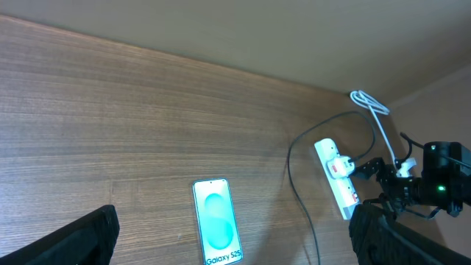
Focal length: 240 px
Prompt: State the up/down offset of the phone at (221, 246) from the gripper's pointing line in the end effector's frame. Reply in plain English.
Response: Viewed through the wrist-mounted camera, the phone is displaced vertically from the gripper's boresight by 28 cm down.

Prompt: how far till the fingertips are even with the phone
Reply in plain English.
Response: In the pointing direction, the distance still to close between the jaws and the phone is 21 cm.

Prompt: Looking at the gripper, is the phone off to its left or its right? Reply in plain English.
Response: In the photo, the phone is found to the left of the gripper.

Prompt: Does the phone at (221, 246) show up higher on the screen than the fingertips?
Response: No.

